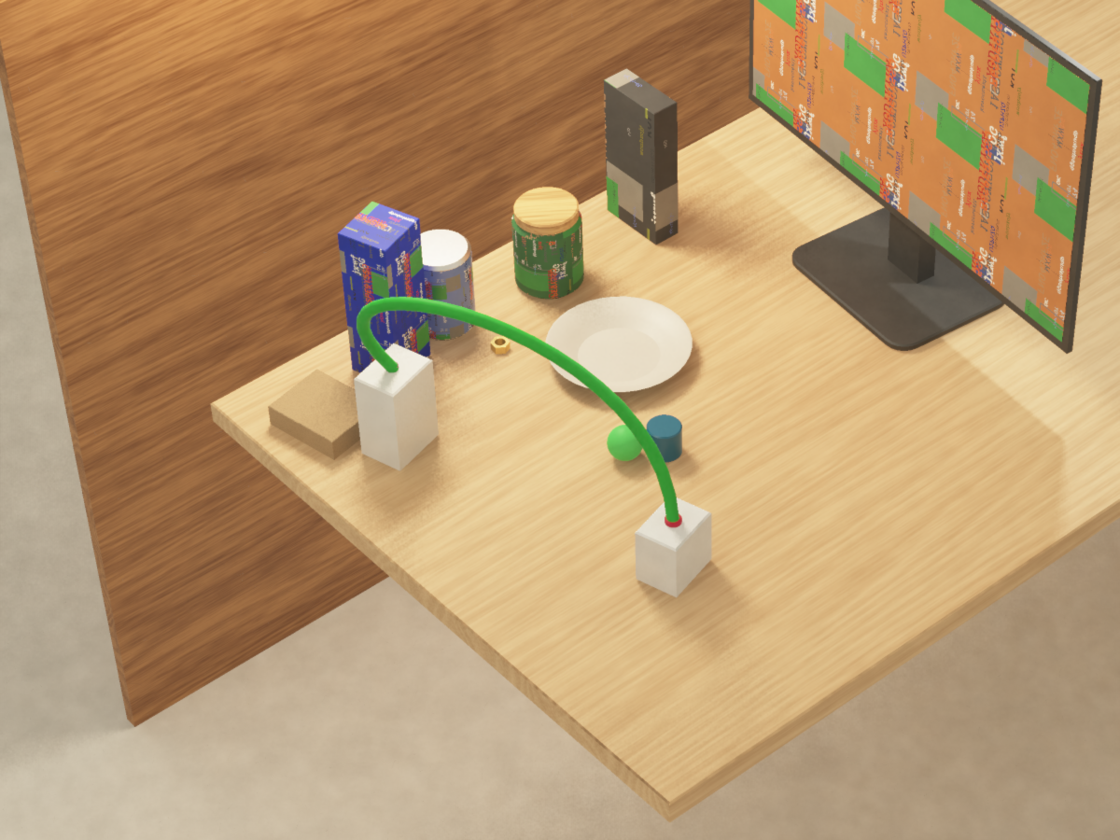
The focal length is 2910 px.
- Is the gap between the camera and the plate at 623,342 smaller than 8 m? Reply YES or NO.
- YES.
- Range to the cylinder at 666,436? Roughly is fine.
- 3.1 m.
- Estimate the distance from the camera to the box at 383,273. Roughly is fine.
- 3.2 m.
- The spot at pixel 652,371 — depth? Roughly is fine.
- 3.3 m.
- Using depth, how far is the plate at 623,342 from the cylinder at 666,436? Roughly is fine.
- 0.2 m.
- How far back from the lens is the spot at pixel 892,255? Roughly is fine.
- 3.4 m.
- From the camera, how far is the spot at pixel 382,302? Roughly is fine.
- 3.0 m.
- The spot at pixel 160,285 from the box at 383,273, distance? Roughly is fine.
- 0.5 m.
